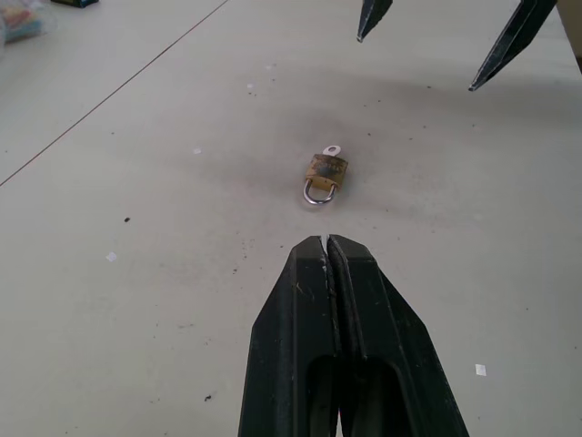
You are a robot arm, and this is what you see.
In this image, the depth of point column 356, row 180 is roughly 23 cm.
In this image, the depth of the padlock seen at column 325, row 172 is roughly 22 cm.
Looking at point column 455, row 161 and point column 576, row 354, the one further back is point column 455, row 161.
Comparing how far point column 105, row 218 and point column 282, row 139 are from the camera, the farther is point column 282, row 139.
